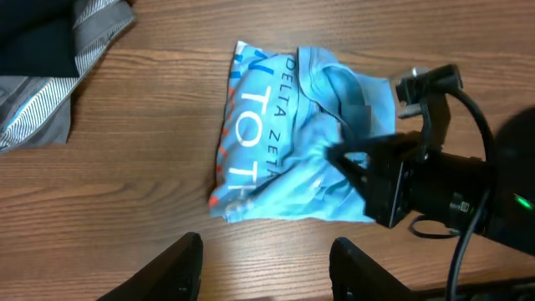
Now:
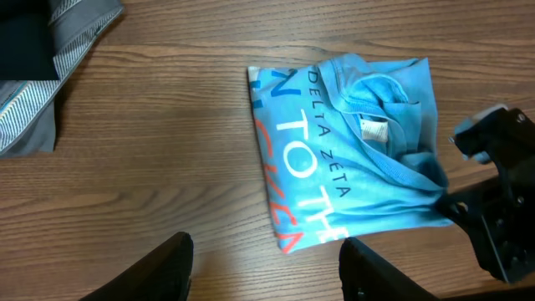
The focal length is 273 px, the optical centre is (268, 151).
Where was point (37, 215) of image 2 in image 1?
[47, 202]
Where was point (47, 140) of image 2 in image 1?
[61, 132]
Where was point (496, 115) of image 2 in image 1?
moved
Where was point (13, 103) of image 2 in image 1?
[36, 97]
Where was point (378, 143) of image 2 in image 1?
moved
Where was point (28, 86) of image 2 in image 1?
[50, 82]
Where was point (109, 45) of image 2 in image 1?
[121, 49]
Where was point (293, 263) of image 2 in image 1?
[283, 253]
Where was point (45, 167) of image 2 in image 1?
[57, 158]
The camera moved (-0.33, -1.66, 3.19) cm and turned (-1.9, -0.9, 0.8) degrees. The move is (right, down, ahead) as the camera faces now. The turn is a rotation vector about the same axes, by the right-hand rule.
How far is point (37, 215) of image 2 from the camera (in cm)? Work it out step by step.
In image 1: (47, 202)
Lens distortion: small
With the camera's turn undone = (47, 202) rotated by (1.9, 0.9, -0.8) degrees = (56, 195)
Shift in y = 195 − 215 = -20 px
Pixels from centre = 195 − 151 = 44 px
Depth = (focal length × move down − pixels from centre × move ahead) / shift = (273 × (-1.66) − 44 × 3.19) / (-20) = (-453.18 − 140.36) / (-20) = -593.54 / (-20) = 29.7 cm
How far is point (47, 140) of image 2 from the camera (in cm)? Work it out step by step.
In image 1: (61, 132)
Lens distortion: small
With the camera's turn undone = (61, 132) rotated by (1.9, 0.9, -0.8) degrees = (67, 126)
Shift in x = 67 − 47 = 20 px
Pixels from centre = 67 − 268 = -201 px
Depth = (focal length × move right − pixels from centre × move ahead) / shift = (273 × (-0.33) − (-201) × 3.19) / 20 = (-90.09 − (-641.19)) / 20 = 551.1 / 20 = 27.6 cm
